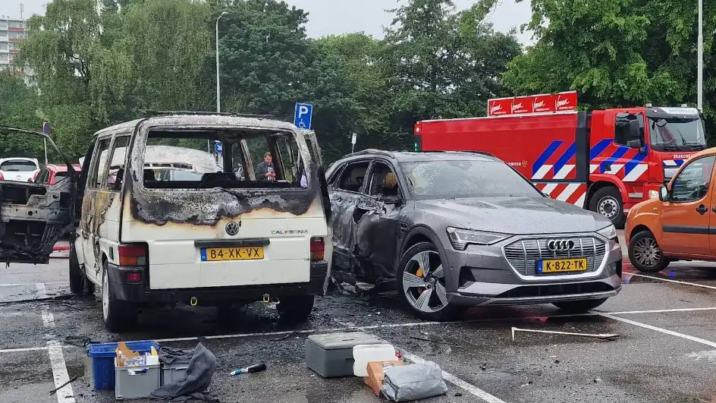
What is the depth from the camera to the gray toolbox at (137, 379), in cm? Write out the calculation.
Opposite edges: (115, 382), (160, 382)
Physical size across the view ≈ 28.7 cm
Size in the image = 160 − 115 = 45 px
Focal length ≈ 950 px
Distance = focal length × physical size / size in the image = 950 × 28.7 / 45 = 605.9 cm
